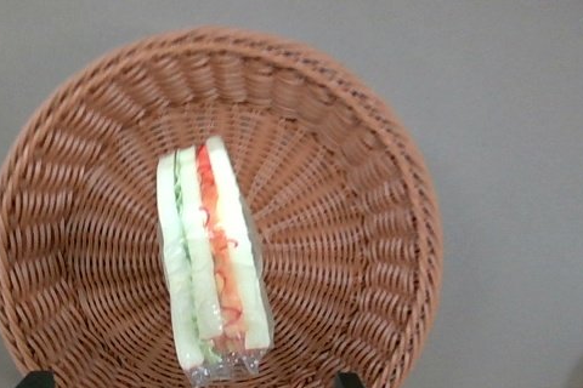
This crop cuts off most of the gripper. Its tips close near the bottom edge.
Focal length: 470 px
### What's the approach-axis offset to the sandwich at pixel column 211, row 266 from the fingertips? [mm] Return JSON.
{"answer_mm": 85}

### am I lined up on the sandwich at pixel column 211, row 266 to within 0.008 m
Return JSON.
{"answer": false}

